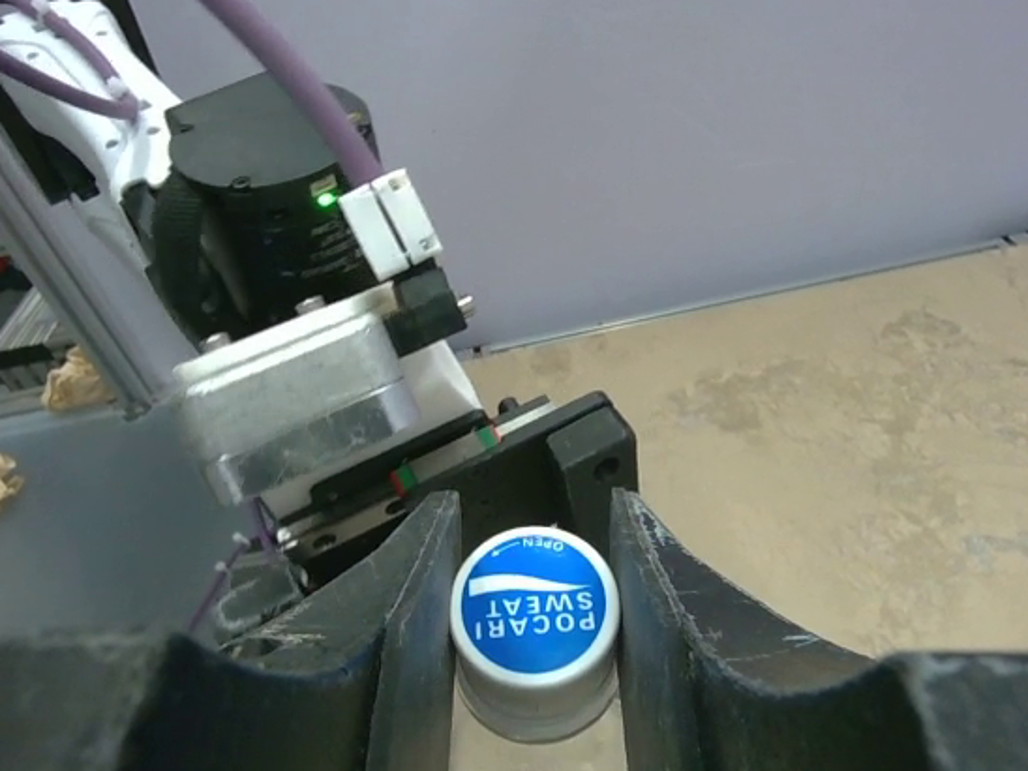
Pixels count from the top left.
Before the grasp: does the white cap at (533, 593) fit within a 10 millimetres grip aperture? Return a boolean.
false
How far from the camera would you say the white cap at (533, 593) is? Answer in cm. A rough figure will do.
~12 centimetres
